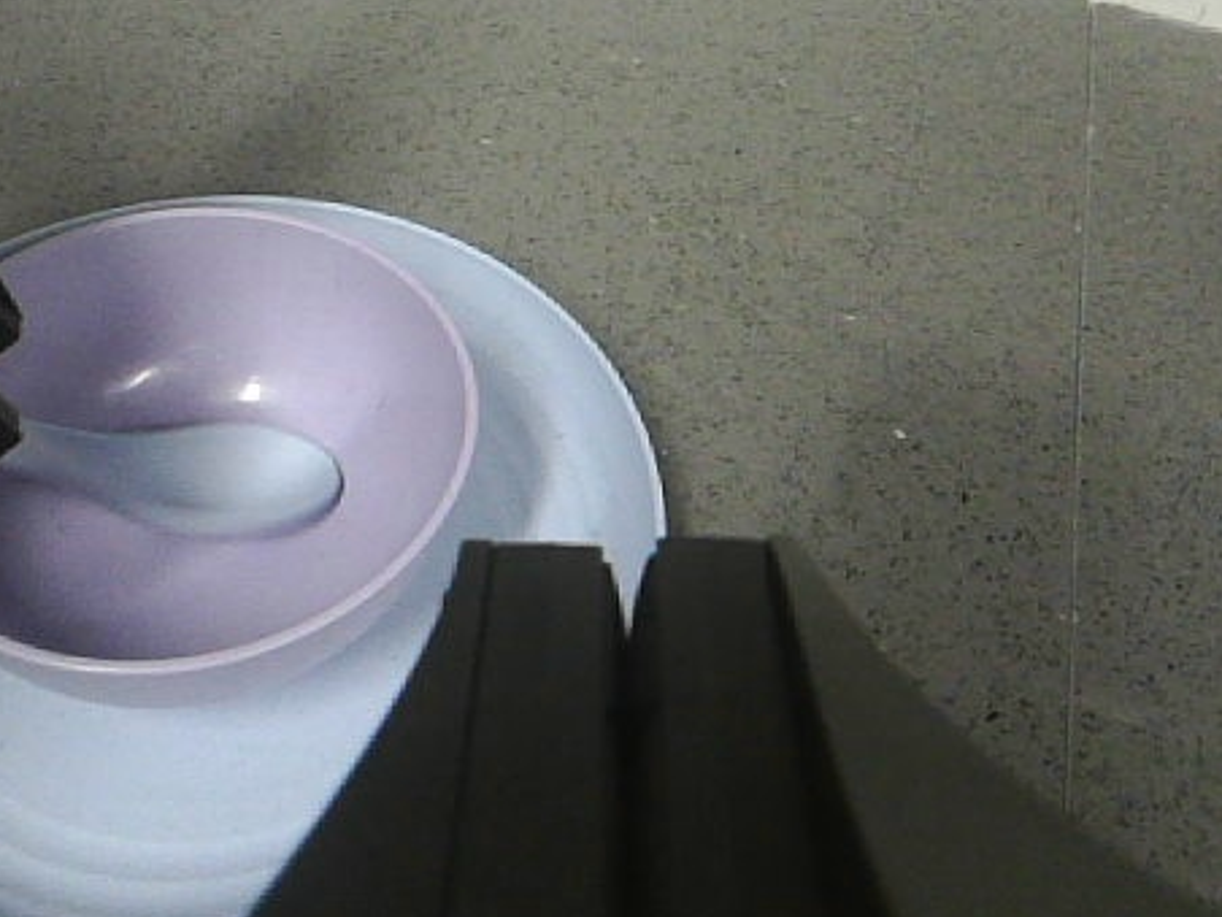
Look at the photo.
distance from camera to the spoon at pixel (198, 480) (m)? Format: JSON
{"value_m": 0.343}

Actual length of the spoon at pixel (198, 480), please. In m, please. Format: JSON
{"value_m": 0.077}

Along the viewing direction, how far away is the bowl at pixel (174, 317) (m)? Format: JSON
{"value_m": 0.357}

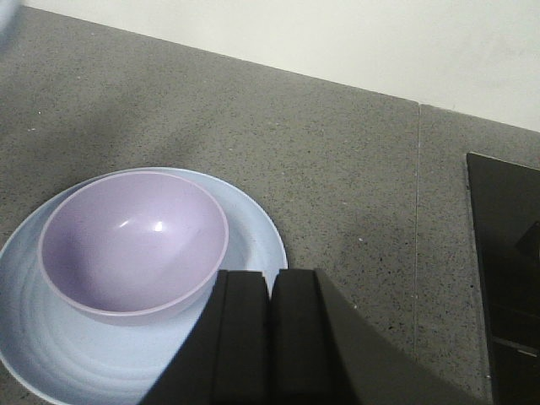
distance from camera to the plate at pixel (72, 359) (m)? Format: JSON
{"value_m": 0.289}

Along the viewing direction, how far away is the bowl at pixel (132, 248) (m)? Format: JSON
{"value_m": 0.351}

